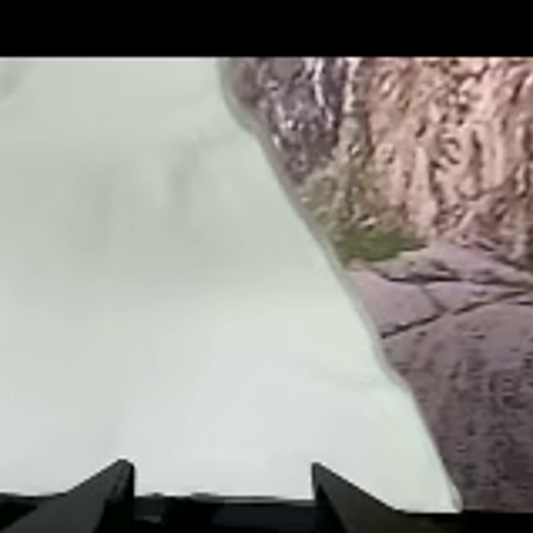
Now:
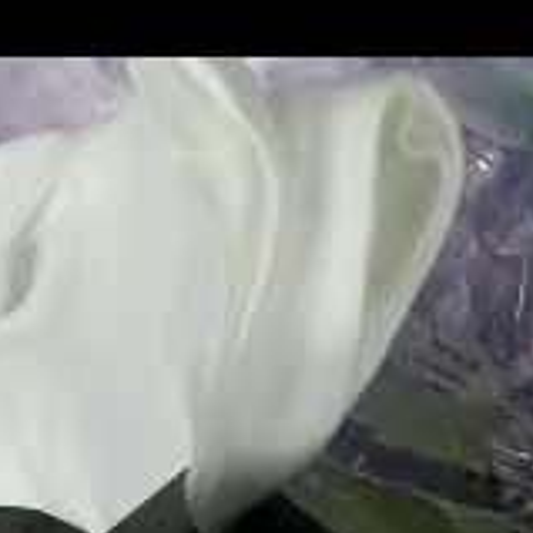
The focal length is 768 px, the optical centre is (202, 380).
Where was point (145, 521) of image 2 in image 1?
on the gripper
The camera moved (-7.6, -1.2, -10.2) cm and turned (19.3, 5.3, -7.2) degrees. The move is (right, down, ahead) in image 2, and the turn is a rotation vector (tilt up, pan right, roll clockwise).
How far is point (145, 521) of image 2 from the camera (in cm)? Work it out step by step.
In image 1: it moves with the camera, so can't triangulate
Depth ≈ 12.9 cm
